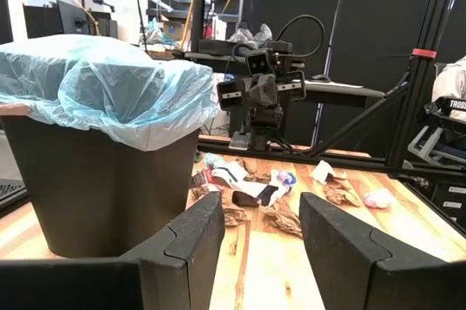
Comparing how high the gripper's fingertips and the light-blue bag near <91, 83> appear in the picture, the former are lower.
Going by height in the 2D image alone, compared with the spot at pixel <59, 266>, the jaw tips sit higher.
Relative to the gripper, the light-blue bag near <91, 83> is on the left.
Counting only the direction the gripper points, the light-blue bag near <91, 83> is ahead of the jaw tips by 14.1 cm.
